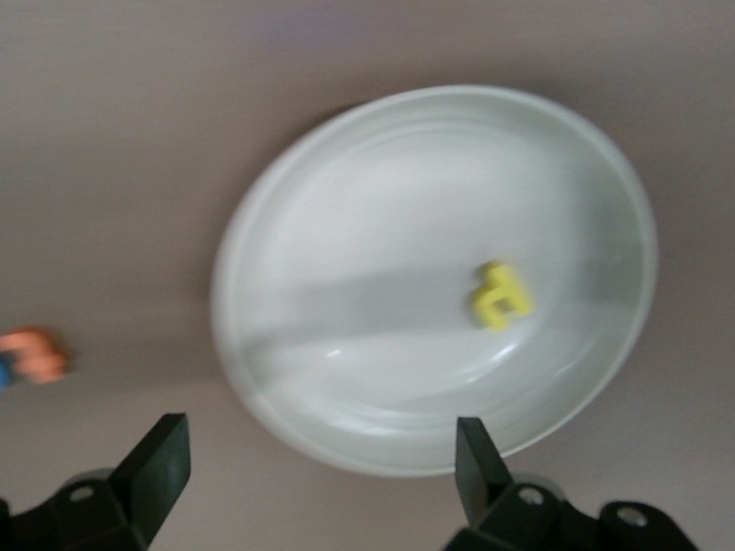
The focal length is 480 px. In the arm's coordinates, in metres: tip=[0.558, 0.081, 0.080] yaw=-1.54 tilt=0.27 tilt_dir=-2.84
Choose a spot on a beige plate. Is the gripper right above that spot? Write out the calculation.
Beige plate: at (330, 328)
Spot straight below the gripper: (322, 317)
Error right in the picture ≈ 0.005 m
Error up in the picture ≈ -0.006 m
Picture right, in the arm's axes = (cos(yaw), sin(yaw)) = (cos(-1.54), sin(-1.54)) = (0.031, -1.000)
Picture up, in the arm's axes = (-sin(yaw), cos(yaw)) = (1.000, 0.031)
Move = error right × picture right + error up × picture up = 0.005 × (0.031, -1.000) + (-0.006) × (1.000, 0.031) = (-0.006, -0.005) m
New position = tip + move = (0.558, 0.081) + (-0.006, -0.005) = (0.552, 0.076) m
Distance to move = √((-0.006)² + (-0.005)²) = 0.008 m
Lined up (within 0.02 m)? 0.008 < 0.02, so yes
